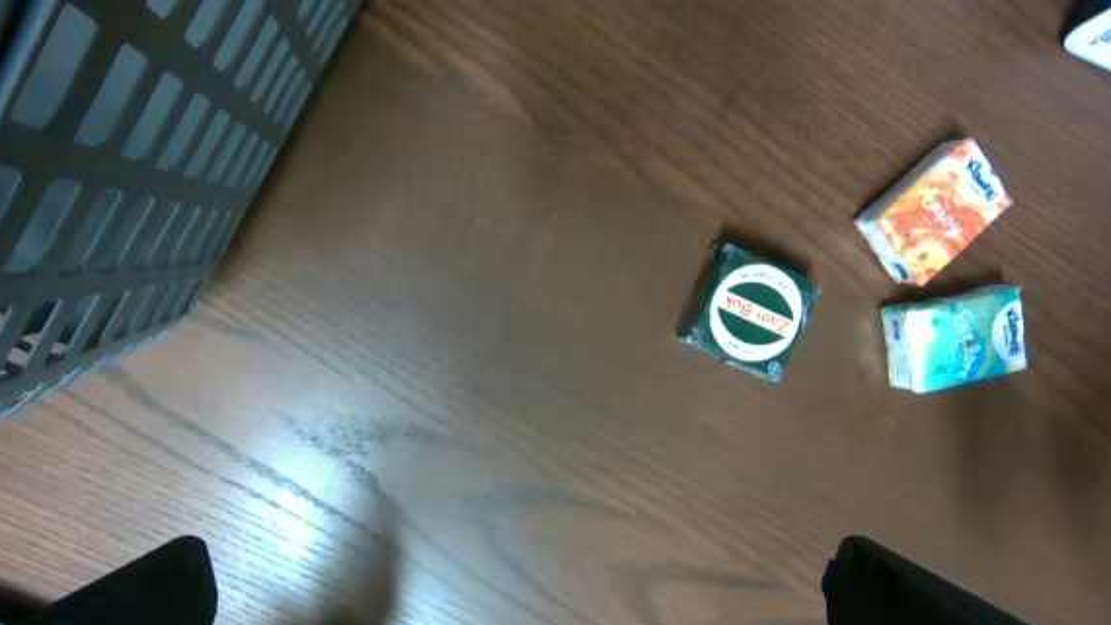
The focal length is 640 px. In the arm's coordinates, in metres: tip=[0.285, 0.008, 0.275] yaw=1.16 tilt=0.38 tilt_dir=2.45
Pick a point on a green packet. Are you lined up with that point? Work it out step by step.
Green packet: pixel (954, 337)
Spot straight below the gripper: (460, 364)
Error right in the picture ≈ 0.286 m
Error up in the picture ≈ 0.020 m
Picture right, in the arm's axes = (cos(yaw), sin(yaw)) = (cos(1.16), sin(1.16)) = (0.399, 0.917)
Picture up, in the arm's axes = (-sin(yaw), cos(yaw)) = (-0.917, 0.399)
Move = error right × picture right + error up × picture up = 0.286 × (0.399, 0.917) + 0.020 × (-0.917, 0.399) = (0.096, 0.270) m
New position = tip + move = (0.285, 0.008) + (0.096, 0.270) = (0.381, 0.278) m
Distance to move = √(0.096² + 0.270²) = 0.287 m
Lined up (within 0.02 m)? 0.287 ≥ 0.02, so no
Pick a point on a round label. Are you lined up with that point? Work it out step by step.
Round label: pixel (755, 302)
Spot straight below the gripper: (460, 364)
Error right in the picture ≈ 0.166 m
Error up in the picture ≈ 0.039 m
Picture right, in the arm's axes = (cos(yaw), sin(yaw)) = (cos(1.16), sin(1.16)) = (0.399, 0.917)
Picture up, in the arm's axes = (-sin(yaw), cos(yaw)) = (-0.917, 0.399)
Move = error right × picture right + error up × picture up = 0.166 × (0.399, 0.917) + 0.039 × (-0.917, 0.399) = (0.030, 0.168) m
New position = tip + move = (0.285, 0.008) + (0.030, 0.168) = (0.315, 0.176) m
Distance to move = √(0.030² + 0.168²) = 0.171 m
Lined up (within 0.02 m)? 0.171 ≥ 0.02, so no
